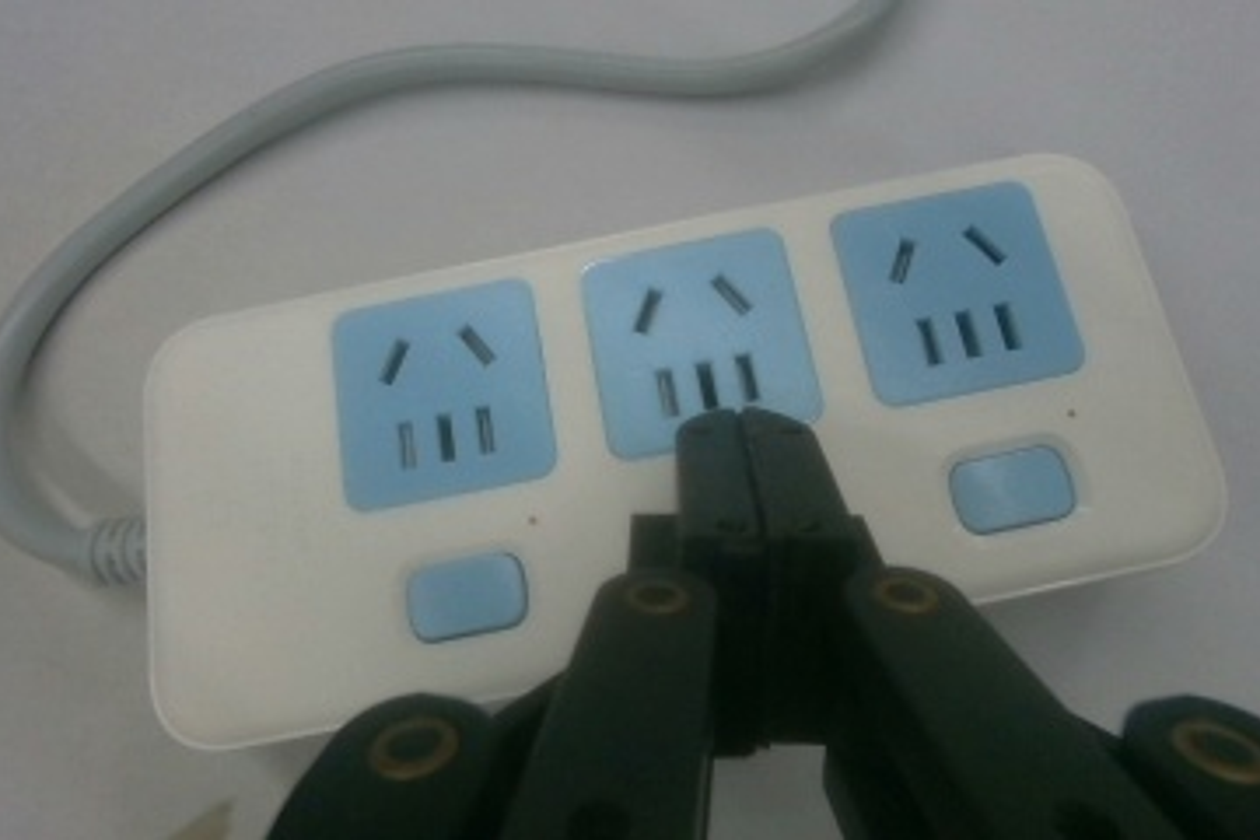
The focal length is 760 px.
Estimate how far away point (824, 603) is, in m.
0.08
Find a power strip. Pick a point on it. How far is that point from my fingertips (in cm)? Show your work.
Where the fingertips would meet: pixel (730, 478), depth ≈ 11.2 cm
Power strip: pixel (411, 428), depth ≈ 12.0 cm
Ahead = object depth - fingertip depth = 12.0 - 11.2 = 0.8 cm
Right of the fingertips ≈ -5.0 cm
Down from the fingertips ≈ -0.7 cm
Total distance = √(ahead² + right² + down²) = √(0.8² + (-5.0)² + (-0.7)²) = 5.1 cm
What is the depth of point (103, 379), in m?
0.16
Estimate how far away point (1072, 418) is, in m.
0.12
